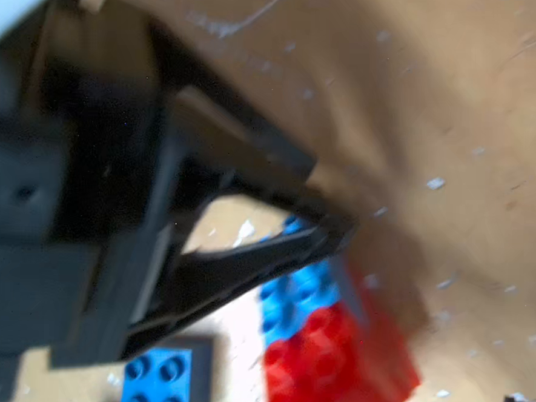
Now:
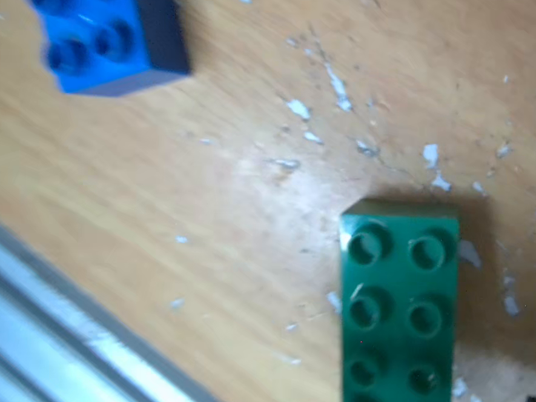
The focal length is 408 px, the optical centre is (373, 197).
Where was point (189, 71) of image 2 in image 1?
out of view
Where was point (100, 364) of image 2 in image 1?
out of view
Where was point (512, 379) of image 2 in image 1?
out of view
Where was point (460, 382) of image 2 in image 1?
out of view
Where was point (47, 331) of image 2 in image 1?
out of view
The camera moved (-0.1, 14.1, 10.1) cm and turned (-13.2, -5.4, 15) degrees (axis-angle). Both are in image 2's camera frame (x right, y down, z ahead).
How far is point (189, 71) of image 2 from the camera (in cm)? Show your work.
Same point in image 1: out of view, so can't triangulate
Estimated depth ≈ 13.0 cm
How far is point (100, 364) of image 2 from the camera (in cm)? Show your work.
Same point in image 1: out of view, so can't triangulate
Estimated depth ≈ 15.4 cm
